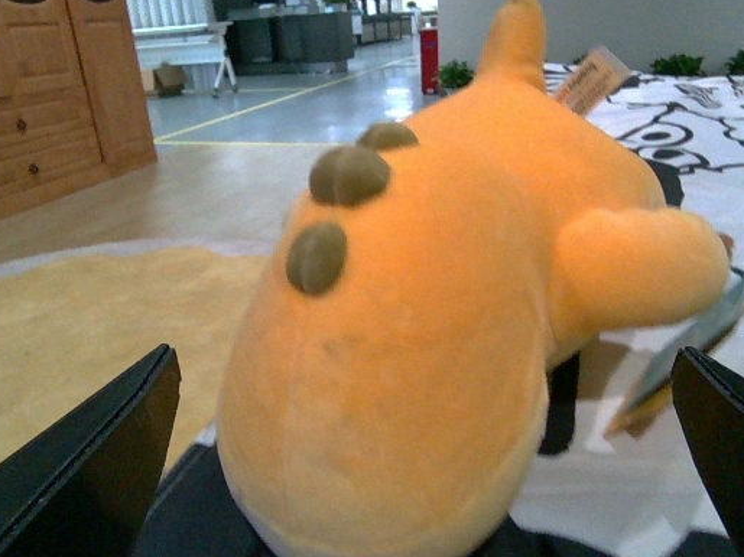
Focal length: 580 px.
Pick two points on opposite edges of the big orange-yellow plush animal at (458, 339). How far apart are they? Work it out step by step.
Physical span ≈ 10.2 cm
Edges: (313, 166), (541, 437)
Apparent span = √((541 − 313)² + (437 − 166)²) = 354 px
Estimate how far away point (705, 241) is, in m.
0.188
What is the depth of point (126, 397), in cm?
8.4
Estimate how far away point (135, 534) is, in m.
0.087
